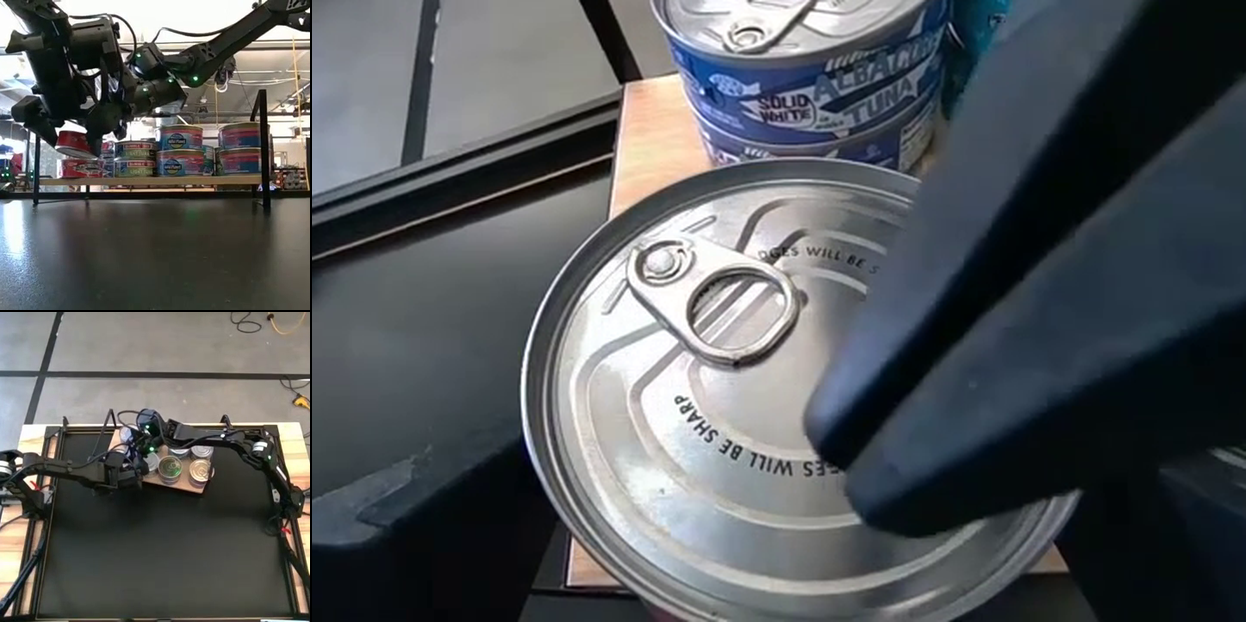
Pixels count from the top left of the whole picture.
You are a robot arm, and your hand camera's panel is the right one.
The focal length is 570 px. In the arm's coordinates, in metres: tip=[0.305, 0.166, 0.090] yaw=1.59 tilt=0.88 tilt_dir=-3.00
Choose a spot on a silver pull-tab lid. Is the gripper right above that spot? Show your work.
Silver pull-tab lid: pixel (704, 413)
Going straight down, the gripper lands at: (797, 412)
Error right in the picture ≈ -0.013 m
Error up in the picture ≈ -0.007 m
Picture right, in the arm's axes = (cos(yaw), sin(yaw)) = (cos(1.59), sin(1.59)) = (-0.019, 1.000)
Picture up, in the arm's axes = (-sin(yaw), cos(yaw)) = (-1.000, -0.019)
Move = error right · picture right + error up · picture up = -0.013 · (-0.019, 1.000) + (-0.007) · (-1.000, -0.019) = (0.007, -0.013) m
New position = tip + move = (0.305, 0.166) + (0.007, -0.013) = (0.312, 0.153) m
Length of the move = √(0.007² + (-0.013)²) = 0.015 m
Lined up (within 0.02 m)? 0.015 < 0.02, so yes
